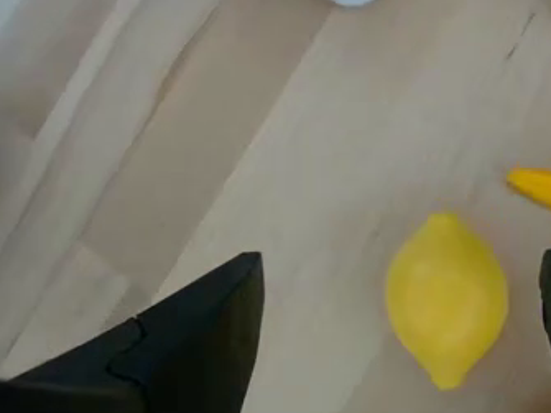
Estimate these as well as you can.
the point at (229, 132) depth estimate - 233 millimeters
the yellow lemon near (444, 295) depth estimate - 173 millimeters
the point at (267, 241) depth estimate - 227 millimeters
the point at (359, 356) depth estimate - 214 millimeters
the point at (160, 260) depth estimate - 240 millimeters
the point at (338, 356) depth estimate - 217 millimeters
